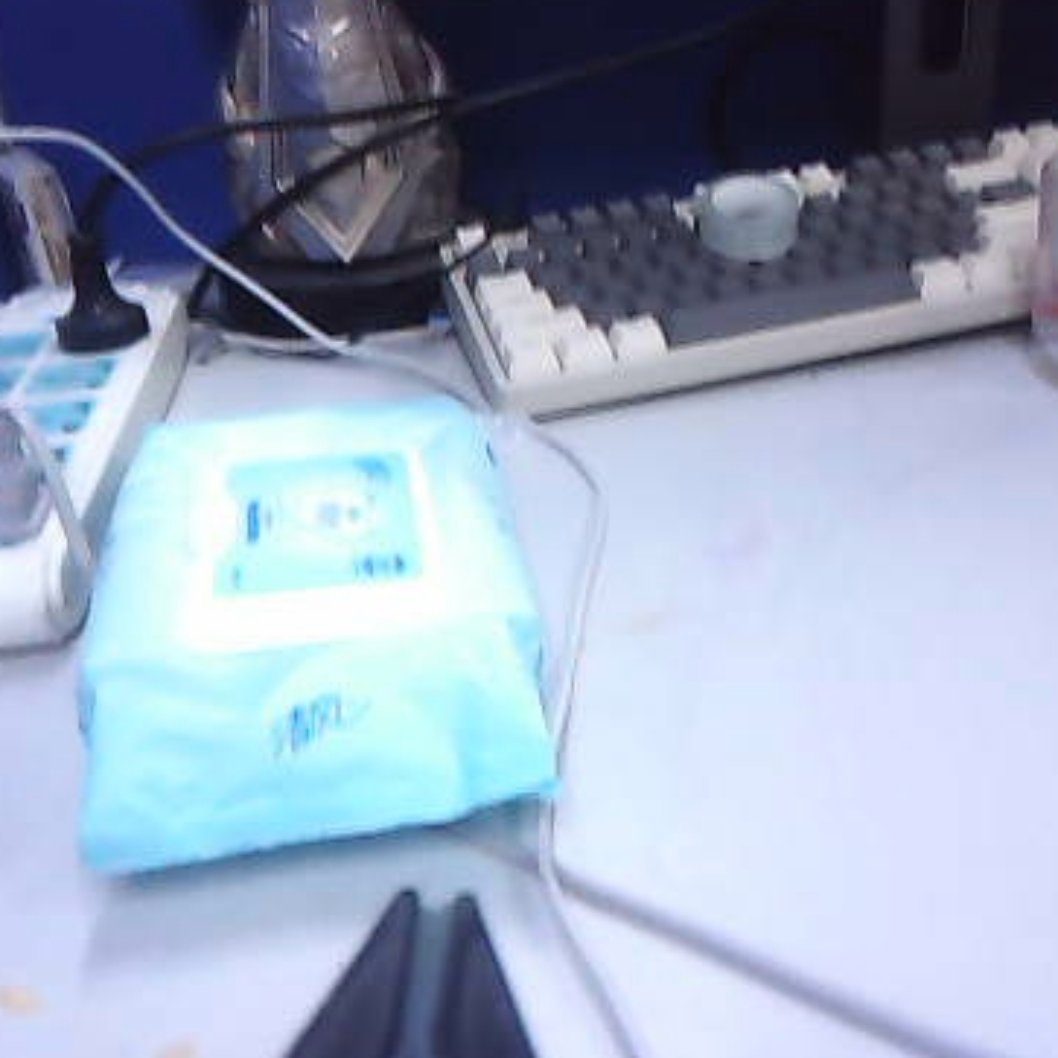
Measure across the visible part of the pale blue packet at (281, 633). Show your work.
Actual size ≈ 12.0 cm
Edges: (83, 654), (538, 606)
Size in pixels = sqrt((538 - 83)^2 + (654 - 606)^2) = 458 px
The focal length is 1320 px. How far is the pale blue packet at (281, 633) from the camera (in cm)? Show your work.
Distance = focal length * actual size / size in pixels = 1320 * 12.0 / 458 = 34.6 cm
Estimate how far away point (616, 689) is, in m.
0.398
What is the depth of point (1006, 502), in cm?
47.6
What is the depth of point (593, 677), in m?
0.405
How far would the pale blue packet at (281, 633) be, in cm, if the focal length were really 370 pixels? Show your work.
Distance = focal length * actual size / size in pixels = 370 * 12.0 / 458 = 9.7 cm
